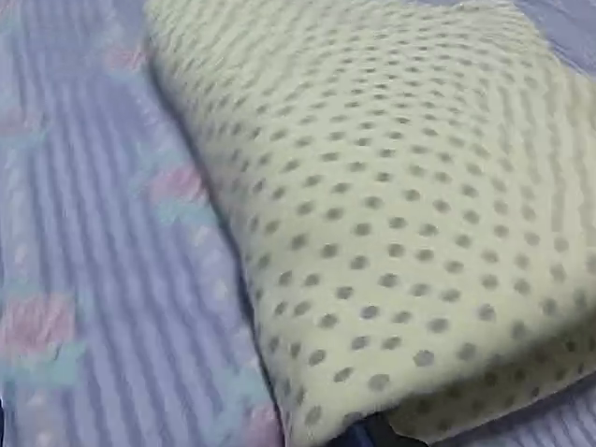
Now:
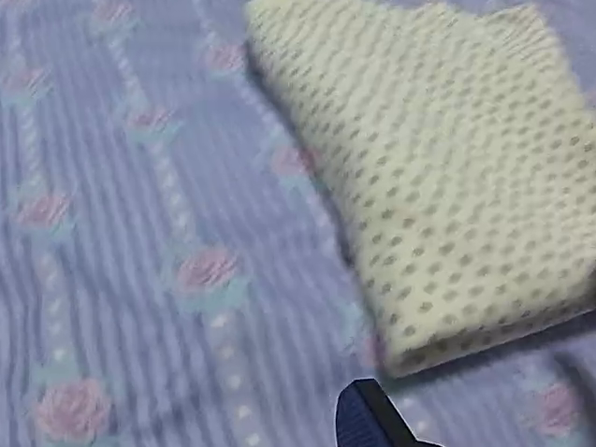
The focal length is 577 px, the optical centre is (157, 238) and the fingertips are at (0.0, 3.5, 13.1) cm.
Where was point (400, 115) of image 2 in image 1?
[326, 108]
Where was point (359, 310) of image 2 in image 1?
[251, 384]
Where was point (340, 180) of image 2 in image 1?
[237, 200]
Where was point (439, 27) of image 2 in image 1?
[394, 15]
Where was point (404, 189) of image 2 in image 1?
[323, 202]
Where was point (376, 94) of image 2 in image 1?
[296, 84]
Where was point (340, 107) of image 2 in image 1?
[242, 99]
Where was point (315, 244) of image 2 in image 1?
[199, 294]
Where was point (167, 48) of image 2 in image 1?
[59, 46]
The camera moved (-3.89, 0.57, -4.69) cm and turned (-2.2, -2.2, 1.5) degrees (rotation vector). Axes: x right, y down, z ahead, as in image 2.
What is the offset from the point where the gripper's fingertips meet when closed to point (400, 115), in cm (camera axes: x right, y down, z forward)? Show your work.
Same point in image 1: (326, 108)
Lens distortion: too large to triangulate
Depth by eye ≈ 21.3 cm
Right of the camera ≈ 9.7 cm
Down from the camera ≈ -4.9 cm
Offset = (right, down, depth) − fingertips = (9.7, -4.9, 21.3) − (0.0, 3.5, 13.1) = (9.7, -8.4, 8.2) cm
Between the fingers? no
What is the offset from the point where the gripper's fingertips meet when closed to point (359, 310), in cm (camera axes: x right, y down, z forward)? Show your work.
Same point in image 1: (251, 384)
Lens distortion: too large to triangulate
Depth by eye ≈ 17.6 cm
Right of the camera ≈ 6.5 cm
Down from the camera ≈ 2.3 cm
Offset = (right, down, depth) − fingertips = (6.5, 2.3, 17.6) − (0.0, 3.5, 13.1) = (6.5, -1.2, 4.5) cm
Between the fingers? no
